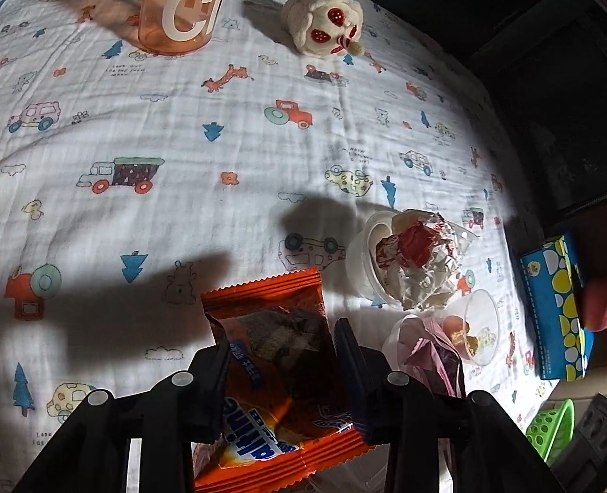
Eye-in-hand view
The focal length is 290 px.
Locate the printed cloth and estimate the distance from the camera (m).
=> (147, 131), 0.171 meters
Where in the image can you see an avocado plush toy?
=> There isn't an avocado plush toy in this view.
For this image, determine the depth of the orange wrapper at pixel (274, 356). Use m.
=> 0.107 meters
